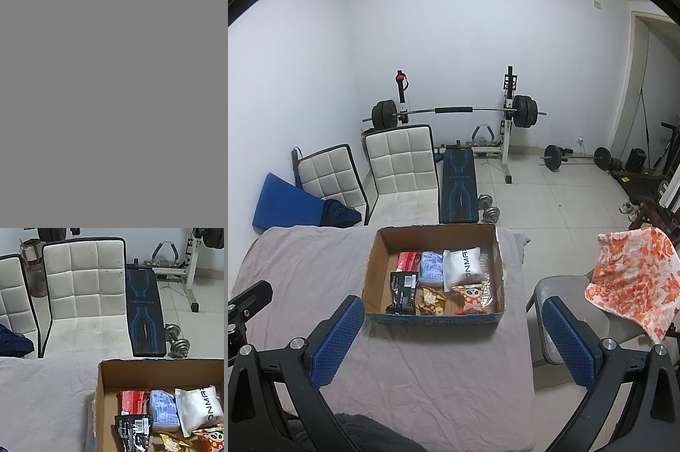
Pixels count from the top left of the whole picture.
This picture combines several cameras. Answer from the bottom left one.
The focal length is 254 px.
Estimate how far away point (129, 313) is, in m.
1.73
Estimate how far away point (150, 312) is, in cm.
173.1
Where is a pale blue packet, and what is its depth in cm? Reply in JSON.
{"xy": [163, 409], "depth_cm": 57.6}
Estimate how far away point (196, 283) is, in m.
2.28
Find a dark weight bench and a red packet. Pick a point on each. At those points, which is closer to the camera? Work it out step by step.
Dark weight bench: at (145, 312), depth ≈ 173.0 cm
Red packet: at (133, 402), depth ≈ 59.7 cm
Comparison: 59.7 < 173.0
Closer to the camera: red packet
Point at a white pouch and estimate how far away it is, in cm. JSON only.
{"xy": [200, 409], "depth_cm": 54.5}
